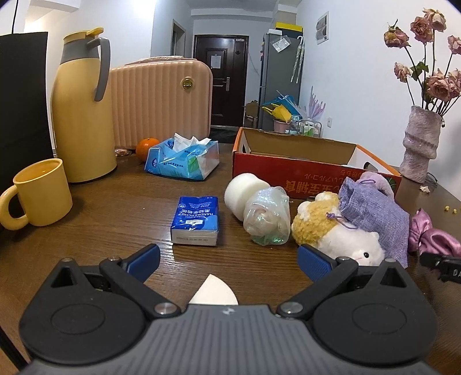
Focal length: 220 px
(1) Which one is closer to the lens, the white fluffy toy animal or the brown wooden worktop, in this image?
Solution: the white fluffy toy animal
(2) In three-dimensional space, how far apart are the white fluffy toy animal located at column 349, row 242 and the purple knitted pouch located at column 374, row 213?
Solution: about 2.2 in
(3) Planning a pinch grasp on the blue tissue pack: how wide is it?
Solution: about 2.1 in
